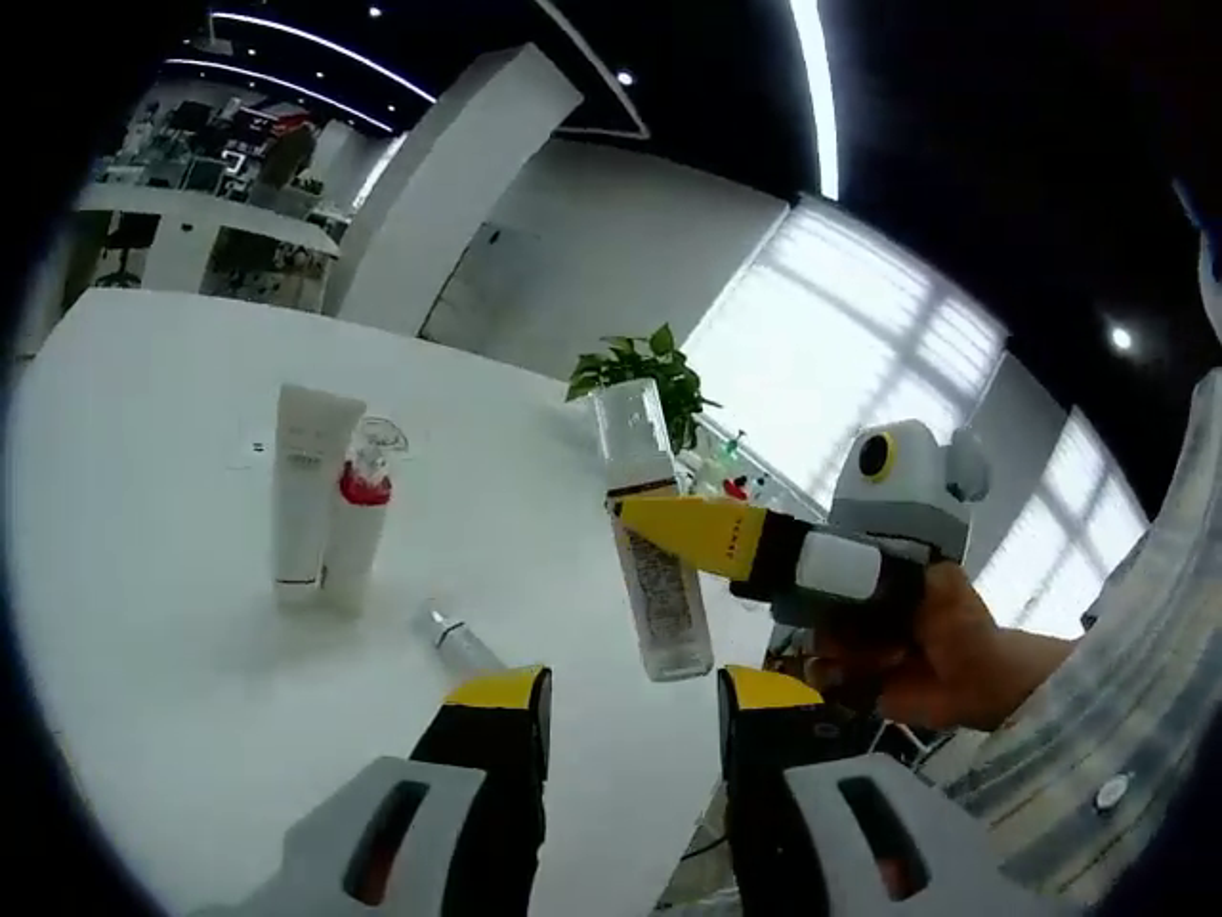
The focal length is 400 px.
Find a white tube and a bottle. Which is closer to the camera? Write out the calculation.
White tube: at (316, 421), depth ≈ 18.5 cm
Bottle: at (634, 444), depth ≈ 15.0 cm
Compare the depths: 15.0 < 18.5
Answer: bottle
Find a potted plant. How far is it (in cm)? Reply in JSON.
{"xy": [613, 367], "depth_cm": 100.3}
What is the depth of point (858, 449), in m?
0.191
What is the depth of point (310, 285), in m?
2.352
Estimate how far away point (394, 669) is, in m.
0.259
